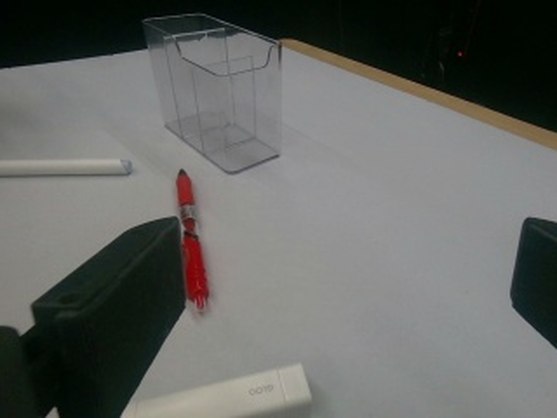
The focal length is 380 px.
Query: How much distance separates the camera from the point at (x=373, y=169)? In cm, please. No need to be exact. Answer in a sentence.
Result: Looking through the camera, the point at (x=373, y=169) is about 35 cm away.
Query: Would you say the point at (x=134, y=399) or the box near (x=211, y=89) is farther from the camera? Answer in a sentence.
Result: As for the point at (x=134, y=399) and the box near (x=211, y=89), the farther away is the box near (x=211, y=89).
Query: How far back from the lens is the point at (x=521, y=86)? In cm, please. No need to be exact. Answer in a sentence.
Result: The estimated depth of the point at (x=521, y=86) from the camera is 172 cm.
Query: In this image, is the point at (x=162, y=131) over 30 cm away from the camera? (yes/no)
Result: Yes.
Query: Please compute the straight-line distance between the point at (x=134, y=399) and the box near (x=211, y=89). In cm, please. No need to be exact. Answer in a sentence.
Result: The box near (x=211, y=89) lies at a distance from the point at (x=134, y=399) of about 21 cm.
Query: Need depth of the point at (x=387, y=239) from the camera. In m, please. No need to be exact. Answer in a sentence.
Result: Measured from the camera, the point at (x=387, y=239) is 0.27 m away.
